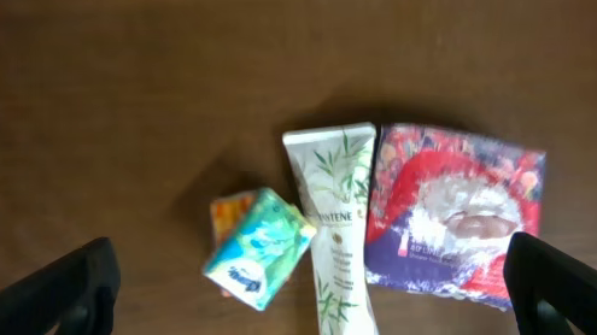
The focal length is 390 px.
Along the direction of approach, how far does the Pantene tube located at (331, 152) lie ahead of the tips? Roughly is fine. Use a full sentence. Along where the gripper points, the separation between its tips and the Pantene tube located at (331, 152) is 8 inches.
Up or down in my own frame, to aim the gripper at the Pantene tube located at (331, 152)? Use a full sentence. In the end effector's frame, pointing straight at the Pantene tube located at (331, 152) requires the gripper to move down.
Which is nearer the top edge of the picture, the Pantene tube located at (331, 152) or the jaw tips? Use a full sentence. The Pantene tube located at (331, 152) is nearer the top of the picture than the jaw tips.
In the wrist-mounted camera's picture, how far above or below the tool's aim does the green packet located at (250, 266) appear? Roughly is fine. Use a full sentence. Aligning the fingers with the green packet located at (250, 266), as seen in the wrist camera, takes a vertical move of 6 inches down.
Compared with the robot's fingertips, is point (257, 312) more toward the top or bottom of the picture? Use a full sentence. Point (257, 312) is closer to the bottom edge than the robot's fingertips.
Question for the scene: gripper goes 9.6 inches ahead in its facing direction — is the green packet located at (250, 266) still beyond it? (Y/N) N
